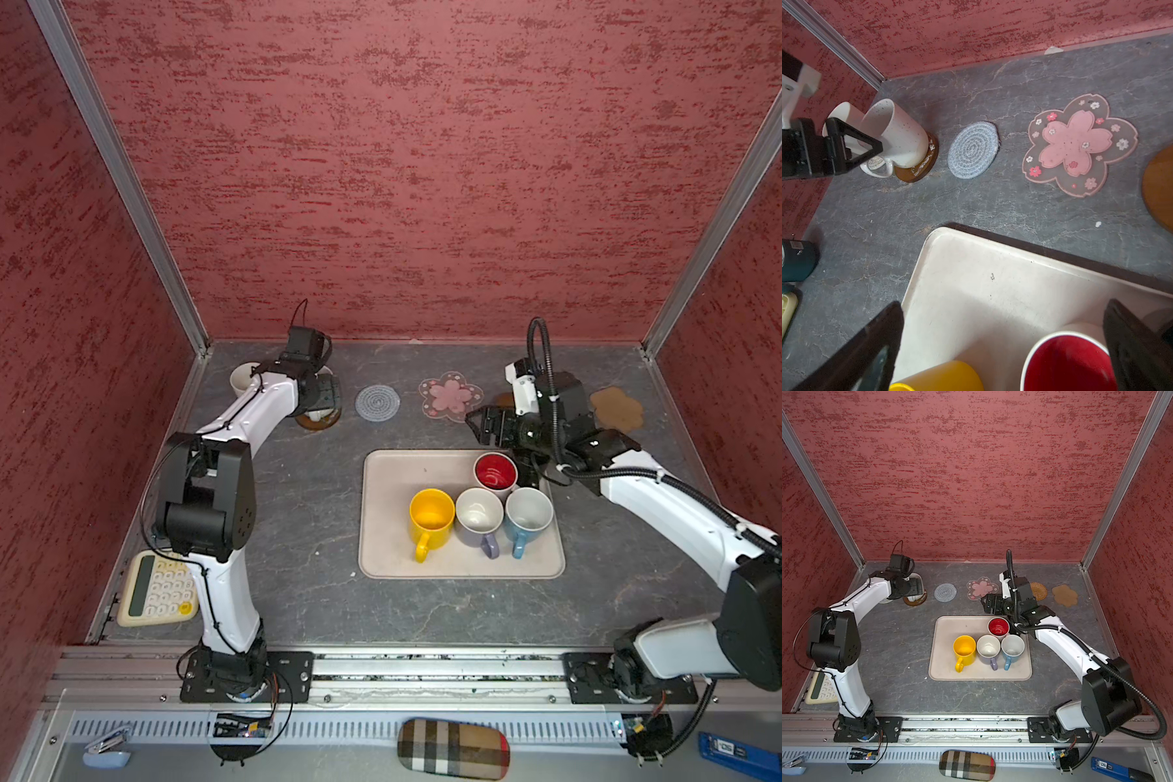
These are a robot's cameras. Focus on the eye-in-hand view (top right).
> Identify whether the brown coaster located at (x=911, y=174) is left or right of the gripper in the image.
Left
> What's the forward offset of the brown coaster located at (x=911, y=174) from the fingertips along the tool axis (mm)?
339 mm
